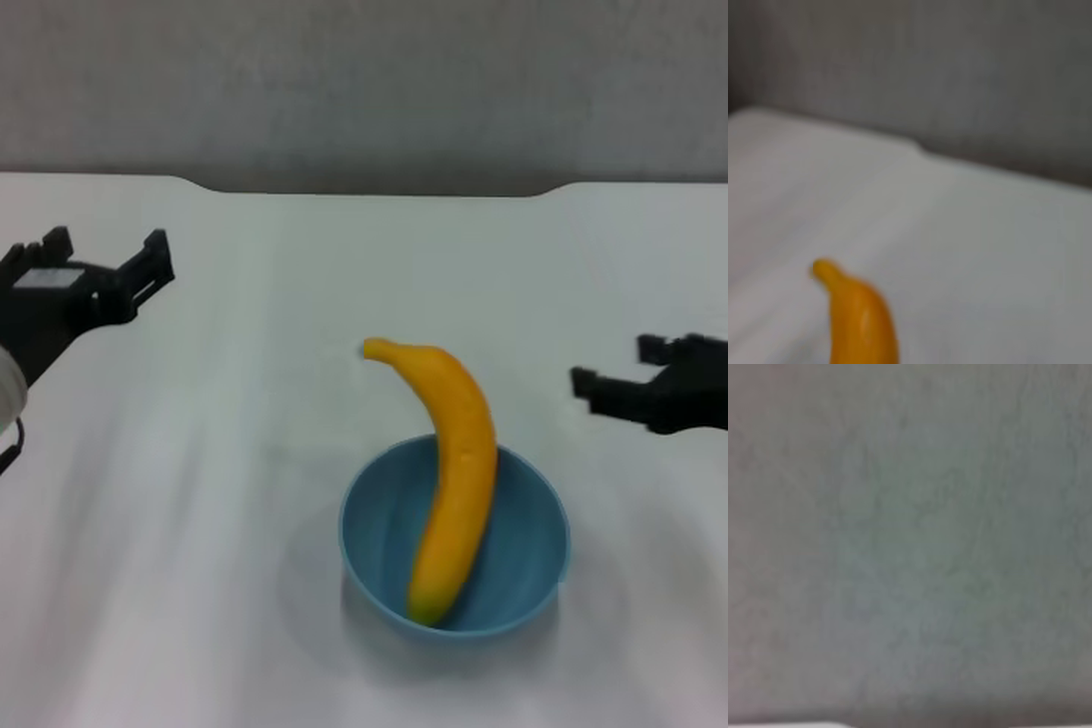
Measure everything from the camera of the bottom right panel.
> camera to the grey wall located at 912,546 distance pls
The camera is 51.6 centimeters from the grey wall located at 912,546.
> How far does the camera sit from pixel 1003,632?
56.7 centimeters from the camera.
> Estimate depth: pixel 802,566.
49.4 centimeters from the camera.
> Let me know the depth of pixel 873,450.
Looks like 48.1 centimeters.
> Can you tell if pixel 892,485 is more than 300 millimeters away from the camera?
yes
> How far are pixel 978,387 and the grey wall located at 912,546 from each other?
~18.4 centimeters
